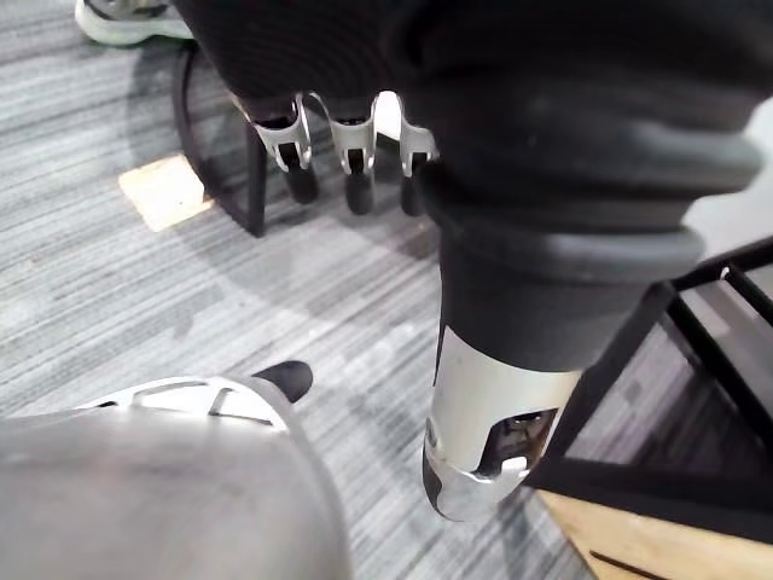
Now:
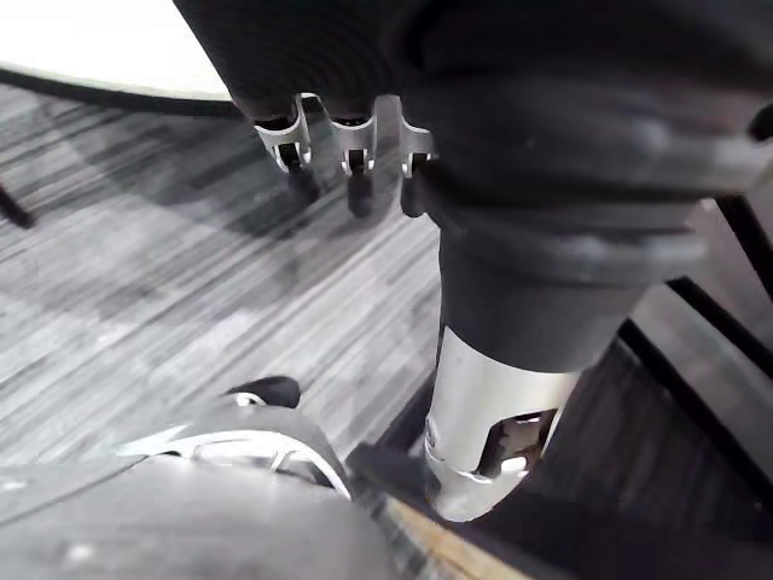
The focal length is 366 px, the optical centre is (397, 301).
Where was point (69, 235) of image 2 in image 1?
[291, 270]
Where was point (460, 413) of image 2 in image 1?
on the gripper
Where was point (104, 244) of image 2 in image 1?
[315, 279]
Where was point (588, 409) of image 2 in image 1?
[694, 448]
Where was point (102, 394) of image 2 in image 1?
[319, 401]
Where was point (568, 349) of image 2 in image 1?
on the gripper
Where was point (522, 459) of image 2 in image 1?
on the gripper
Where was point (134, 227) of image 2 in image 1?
[335, 266]
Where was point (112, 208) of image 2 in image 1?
[320, 250]
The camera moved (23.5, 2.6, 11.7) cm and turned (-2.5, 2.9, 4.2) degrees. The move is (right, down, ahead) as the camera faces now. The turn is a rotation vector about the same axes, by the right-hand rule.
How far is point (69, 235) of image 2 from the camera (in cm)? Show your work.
Match in image 1: (291, 270)
Lens distortion: small
With the camera's turn undone = (291, 270) rotated by (2.5, -2.9, -4.2) degrees = (267, 262)
Disparity in x = 267 - 69 = 198 px
Pixels from centre = 267 - 397 = -130 px
Depth = (focal length * move right - pixels from centre * move ahead) / disparity = (366 * 23.5 - (-130) * 11.7) / 198 = (8601 - (-1521)) / 198 = 10122 / 198 = 51.1 cm
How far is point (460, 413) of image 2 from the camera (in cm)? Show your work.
Match in image 1: it moves with the camera, so can't triangulate
Depth: about 9.0 cm
